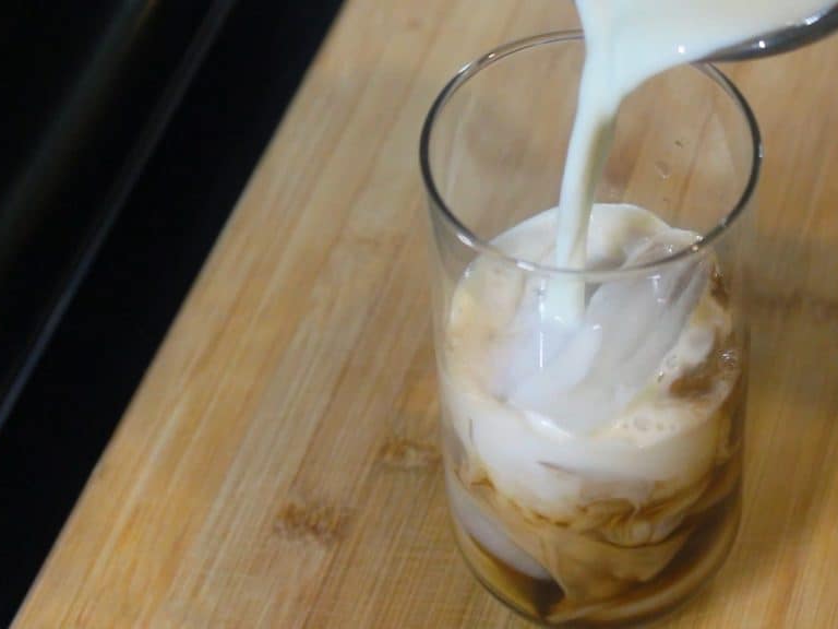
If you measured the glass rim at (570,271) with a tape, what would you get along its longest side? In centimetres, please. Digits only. 7.2
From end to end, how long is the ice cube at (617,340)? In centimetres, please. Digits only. 4.9
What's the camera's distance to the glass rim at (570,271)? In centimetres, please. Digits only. 40.5
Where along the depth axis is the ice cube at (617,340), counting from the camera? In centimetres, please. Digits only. 43.5
